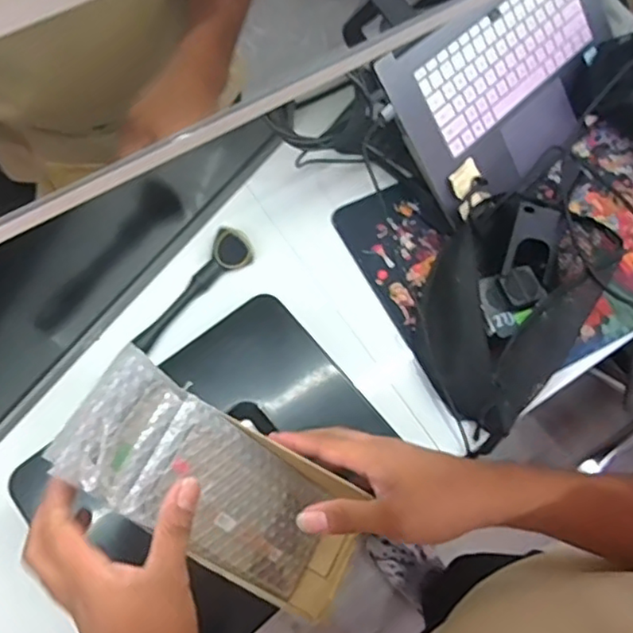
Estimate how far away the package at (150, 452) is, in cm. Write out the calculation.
Edges: (76, 409), (336, 587)
Actual size ~ 23.5 cm
Size in the image = sqrt((336 - 76)**2 + (587 - 409)**2) = 315 px
Focal length ~ 620 px
Depth = focal length * actual size / size in the image = 620 * 23.5 / 315 = 46.3 cm
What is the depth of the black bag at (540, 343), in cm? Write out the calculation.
Edges: (603, 225), (474, 456)
Actual size ~ 29.1 cm
Size in the image = sqrt((603 - 474)**2 + (456 - 225)**2) = 265 px
Depth = focal length * actual size / size in the image = 620 * 29.1 / 265 = 68.1 cm
